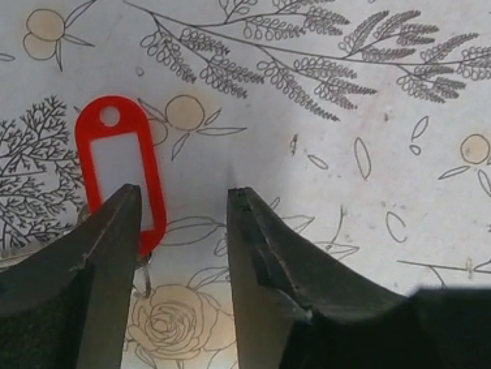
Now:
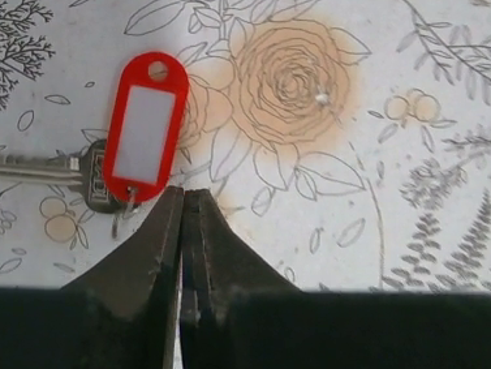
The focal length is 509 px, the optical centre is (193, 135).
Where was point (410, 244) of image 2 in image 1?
out of view
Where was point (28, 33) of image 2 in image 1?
[56, 217]
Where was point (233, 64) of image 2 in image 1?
hidden
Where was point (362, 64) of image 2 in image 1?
hidden
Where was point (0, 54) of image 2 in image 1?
[24, 229]
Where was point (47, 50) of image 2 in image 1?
hidden
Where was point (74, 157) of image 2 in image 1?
hidden
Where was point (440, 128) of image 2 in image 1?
out of view
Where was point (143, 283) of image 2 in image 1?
on the gripper
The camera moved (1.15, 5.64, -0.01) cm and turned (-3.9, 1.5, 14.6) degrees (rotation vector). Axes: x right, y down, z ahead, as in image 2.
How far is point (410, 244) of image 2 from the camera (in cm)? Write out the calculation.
Same point in image 1: out of view, so can't triangulate
Depth ≈ 18.0 cm
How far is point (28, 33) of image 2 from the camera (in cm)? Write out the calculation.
Same point in image 1: (56, 217)
Lens distortion: small
With the camera's turn undone = (56, 217) rotated by (3.9, -1.5, -14.6) degrees = (64, 216)
Parallax in y = 216 - 33 = 183 px
Pixels from centre = 216 - 135 = 81 px
Depth = (focal length * move down - pixels from centre * move ahead) / parallax = (509 * 5.64 - 81 * (-0.01)) / 183 = (2870.76 - (-0.81)) / 183 = 2871.57 / 183 = 15.7 cm
